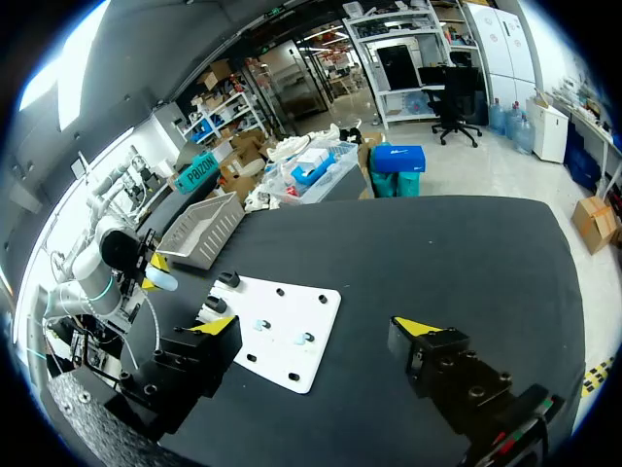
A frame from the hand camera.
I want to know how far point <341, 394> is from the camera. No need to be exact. ~0.20 m
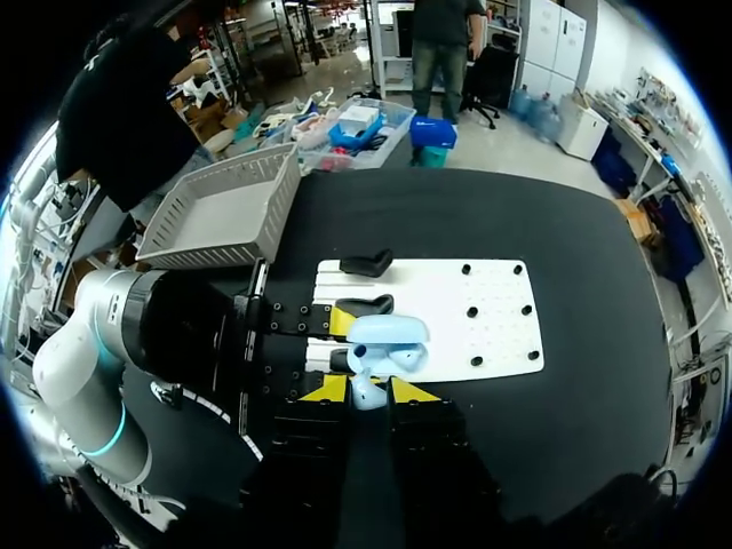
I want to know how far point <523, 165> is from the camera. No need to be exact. ~1.55 m
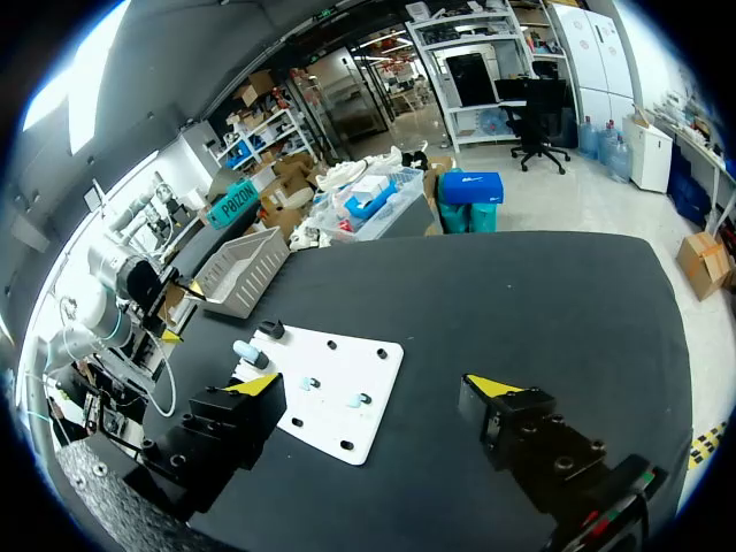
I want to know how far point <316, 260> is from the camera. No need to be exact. ~0.53 m
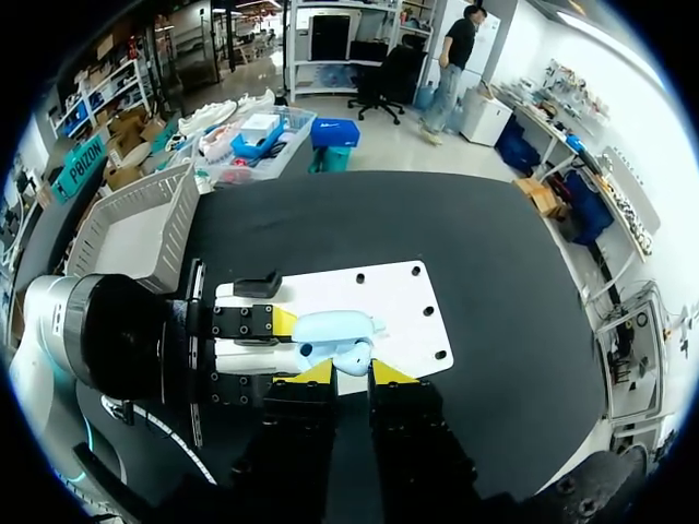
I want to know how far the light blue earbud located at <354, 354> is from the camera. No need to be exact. ~0.11 m
